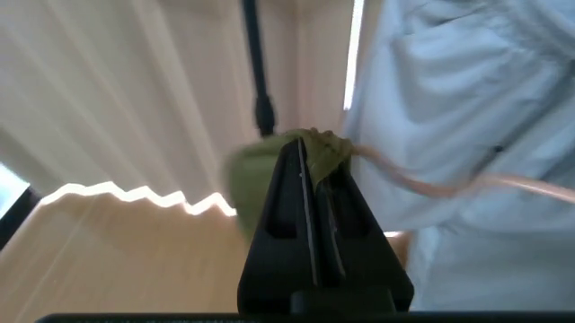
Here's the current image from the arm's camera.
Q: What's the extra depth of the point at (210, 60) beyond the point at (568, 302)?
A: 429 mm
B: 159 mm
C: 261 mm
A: C: 261 mm
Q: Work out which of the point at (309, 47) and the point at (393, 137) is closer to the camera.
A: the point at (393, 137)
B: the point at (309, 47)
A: A: the point at (393, 137)
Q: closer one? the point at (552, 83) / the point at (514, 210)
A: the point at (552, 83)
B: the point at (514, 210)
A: A: the point at (552, 83)
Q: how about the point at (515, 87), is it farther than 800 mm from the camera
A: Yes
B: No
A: B: No
